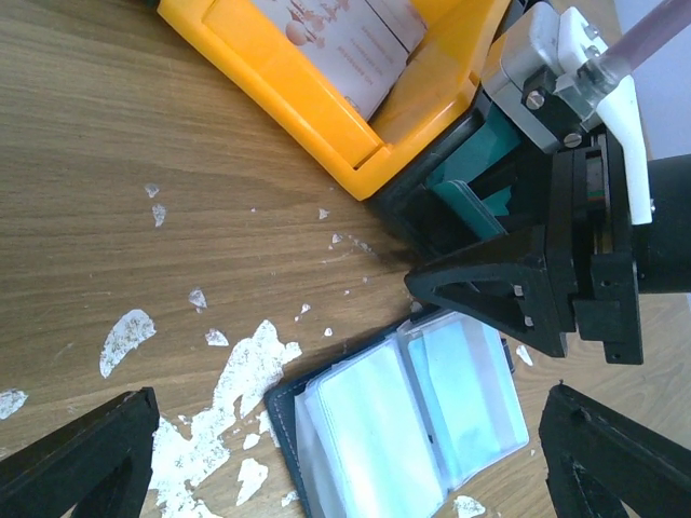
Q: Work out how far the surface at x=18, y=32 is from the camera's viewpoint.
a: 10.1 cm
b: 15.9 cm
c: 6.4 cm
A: b
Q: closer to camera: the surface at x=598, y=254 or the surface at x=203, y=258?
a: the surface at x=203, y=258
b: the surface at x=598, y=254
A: b
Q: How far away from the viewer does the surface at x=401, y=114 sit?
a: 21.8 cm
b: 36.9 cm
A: a
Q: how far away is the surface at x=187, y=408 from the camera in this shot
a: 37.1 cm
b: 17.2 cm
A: b
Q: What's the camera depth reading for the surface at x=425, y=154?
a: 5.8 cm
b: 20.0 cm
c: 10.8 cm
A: b
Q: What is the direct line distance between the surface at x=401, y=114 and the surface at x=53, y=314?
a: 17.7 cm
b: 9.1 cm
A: a
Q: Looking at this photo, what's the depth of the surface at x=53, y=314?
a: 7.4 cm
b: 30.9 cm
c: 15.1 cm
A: c
